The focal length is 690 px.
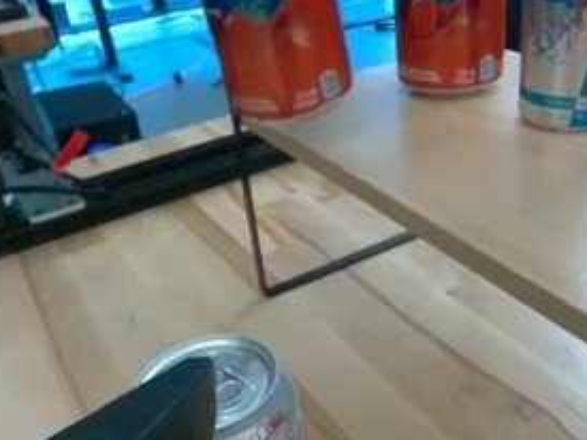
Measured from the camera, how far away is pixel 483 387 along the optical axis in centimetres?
40.7

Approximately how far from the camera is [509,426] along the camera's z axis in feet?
1.238

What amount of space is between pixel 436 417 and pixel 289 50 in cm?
21.9

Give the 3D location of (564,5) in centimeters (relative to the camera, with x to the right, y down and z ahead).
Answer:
(12.9, -10.2, 32.7)

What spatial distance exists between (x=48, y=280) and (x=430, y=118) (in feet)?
1.201

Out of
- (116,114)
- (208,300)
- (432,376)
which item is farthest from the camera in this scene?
(116,114)

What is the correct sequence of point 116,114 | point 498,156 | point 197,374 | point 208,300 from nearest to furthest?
point 197,374 → point 498,156 → point 208,300 → point 116,114

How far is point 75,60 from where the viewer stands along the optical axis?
137.72 inches

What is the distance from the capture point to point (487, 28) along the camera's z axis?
0.402 metres

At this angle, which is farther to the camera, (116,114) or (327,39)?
(116,114)

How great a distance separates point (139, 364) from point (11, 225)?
0.257 meters

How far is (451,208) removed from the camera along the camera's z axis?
0.990 ft

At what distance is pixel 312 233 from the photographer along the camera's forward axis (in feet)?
1.995

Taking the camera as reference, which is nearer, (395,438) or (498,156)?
(498,156)

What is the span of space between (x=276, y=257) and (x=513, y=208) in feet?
1.017

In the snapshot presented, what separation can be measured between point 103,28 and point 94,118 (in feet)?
4.085

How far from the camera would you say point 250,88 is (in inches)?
14.07

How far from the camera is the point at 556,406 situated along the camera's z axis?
0.383 metres

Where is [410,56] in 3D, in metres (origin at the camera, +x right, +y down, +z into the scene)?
(0.071, -0.097, 0.419)

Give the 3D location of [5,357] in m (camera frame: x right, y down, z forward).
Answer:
(-0.204, 0.099, 0.507)

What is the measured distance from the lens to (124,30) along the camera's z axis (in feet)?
12.647

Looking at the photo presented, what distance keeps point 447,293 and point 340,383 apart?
119mm

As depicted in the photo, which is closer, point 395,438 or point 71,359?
point 395,438
